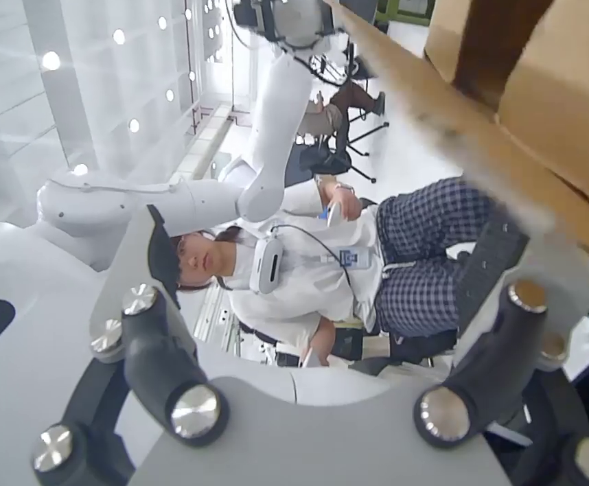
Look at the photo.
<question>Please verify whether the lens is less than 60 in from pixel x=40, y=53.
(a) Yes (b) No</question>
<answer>(b)</answer>
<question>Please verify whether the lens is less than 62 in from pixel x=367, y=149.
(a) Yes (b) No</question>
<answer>(b)</answer>
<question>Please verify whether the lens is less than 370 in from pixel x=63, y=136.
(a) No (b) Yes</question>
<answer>(b)</answer>
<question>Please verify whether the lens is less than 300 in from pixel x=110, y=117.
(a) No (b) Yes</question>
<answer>(b)</answer>
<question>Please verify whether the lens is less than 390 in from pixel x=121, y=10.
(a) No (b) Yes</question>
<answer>(b)</answer>
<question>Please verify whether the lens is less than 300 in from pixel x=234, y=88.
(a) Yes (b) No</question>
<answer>(a)</answer>
